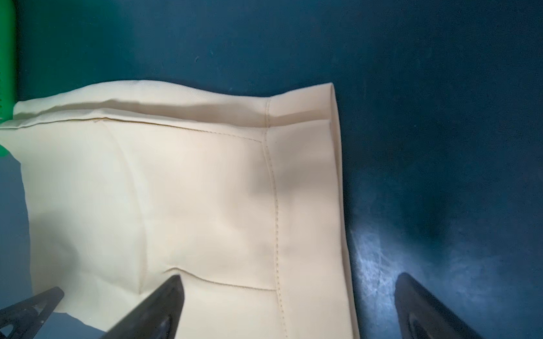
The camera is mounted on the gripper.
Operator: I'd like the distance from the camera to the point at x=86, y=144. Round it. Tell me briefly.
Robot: 8in from the camera.
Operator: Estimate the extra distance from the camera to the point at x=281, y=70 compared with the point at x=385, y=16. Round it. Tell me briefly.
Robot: Estimated 1in.
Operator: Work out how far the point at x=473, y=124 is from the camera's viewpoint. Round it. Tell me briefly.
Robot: 4in.
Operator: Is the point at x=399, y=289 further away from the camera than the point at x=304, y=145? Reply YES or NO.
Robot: NO
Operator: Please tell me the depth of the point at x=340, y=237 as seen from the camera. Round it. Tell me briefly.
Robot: It's about 5in away.
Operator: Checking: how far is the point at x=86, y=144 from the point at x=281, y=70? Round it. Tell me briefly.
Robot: Approximately 7in.
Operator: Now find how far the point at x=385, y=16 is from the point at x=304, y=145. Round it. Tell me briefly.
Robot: ~3in
